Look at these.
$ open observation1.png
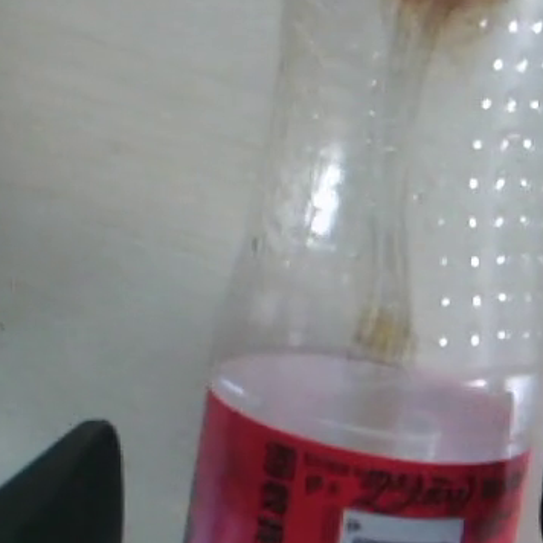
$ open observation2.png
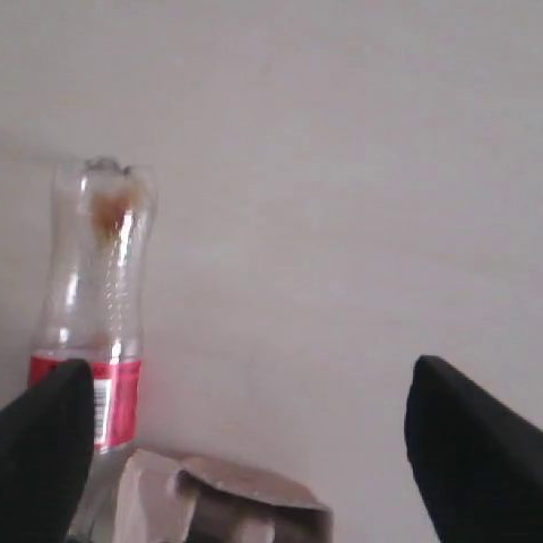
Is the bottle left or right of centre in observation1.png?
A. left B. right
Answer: B.
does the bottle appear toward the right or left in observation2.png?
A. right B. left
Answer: B.
